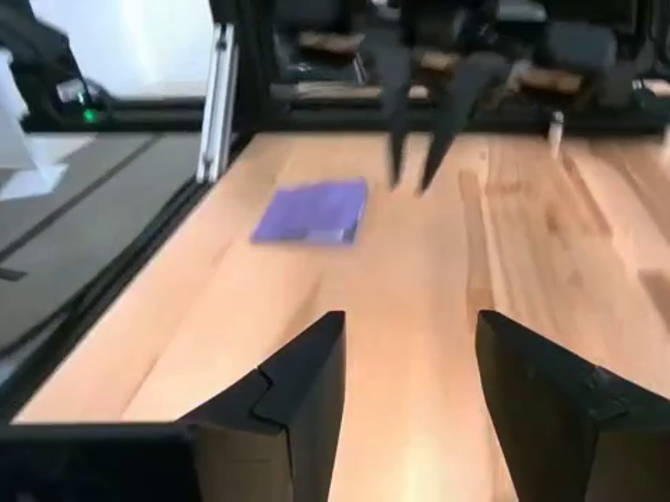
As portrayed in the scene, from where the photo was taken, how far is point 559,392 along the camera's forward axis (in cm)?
6.5

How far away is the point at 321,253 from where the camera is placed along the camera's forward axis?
309 mm

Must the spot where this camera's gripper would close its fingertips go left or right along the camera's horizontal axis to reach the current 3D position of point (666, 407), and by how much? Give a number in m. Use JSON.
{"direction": "right", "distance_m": 0.025}

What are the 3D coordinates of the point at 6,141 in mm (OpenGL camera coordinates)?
(-1791, 599, -2610)

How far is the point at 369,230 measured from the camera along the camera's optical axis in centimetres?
32.6

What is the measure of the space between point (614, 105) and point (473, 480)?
0.395m

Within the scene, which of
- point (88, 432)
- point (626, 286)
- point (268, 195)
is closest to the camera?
point (88, 432)

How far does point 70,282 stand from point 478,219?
67.50 inches

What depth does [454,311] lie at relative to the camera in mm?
249

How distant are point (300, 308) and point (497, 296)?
115 mm

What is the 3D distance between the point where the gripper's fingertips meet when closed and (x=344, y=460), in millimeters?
105

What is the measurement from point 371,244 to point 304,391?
0.811 ft

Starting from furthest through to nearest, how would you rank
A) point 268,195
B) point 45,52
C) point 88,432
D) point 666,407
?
point 45,52 → point 268,195 → point 666,407 → point 88,432

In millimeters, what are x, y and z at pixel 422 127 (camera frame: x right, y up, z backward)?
(91, 127, -460)

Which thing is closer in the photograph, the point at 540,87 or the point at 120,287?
the point at 540,87

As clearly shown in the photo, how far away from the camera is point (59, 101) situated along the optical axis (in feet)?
1.759

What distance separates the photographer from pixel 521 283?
263 mm

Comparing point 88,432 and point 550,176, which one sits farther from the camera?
point 550,176

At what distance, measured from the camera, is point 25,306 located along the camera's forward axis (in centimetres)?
158.7

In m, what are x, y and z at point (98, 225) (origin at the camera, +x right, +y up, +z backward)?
(-1.006, 0.110, -2.011)

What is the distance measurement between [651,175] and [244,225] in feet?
1.104

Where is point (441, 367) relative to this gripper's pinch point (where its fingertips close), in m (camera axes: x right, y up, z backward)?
(0.033, -0.039, -0.111)

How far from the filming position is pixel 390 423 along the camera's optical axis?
0.646 ft

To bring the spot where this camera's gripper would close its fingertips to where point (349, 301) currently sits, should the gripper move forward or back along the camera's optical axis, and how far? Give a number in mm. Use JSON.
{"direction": "forward", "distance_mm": 157}

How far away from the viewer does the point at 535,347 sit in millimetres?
79

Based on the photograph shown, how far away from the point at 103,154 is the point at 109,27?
0.832 m

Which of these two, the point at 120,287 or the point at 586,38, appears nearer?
the point at 586,38
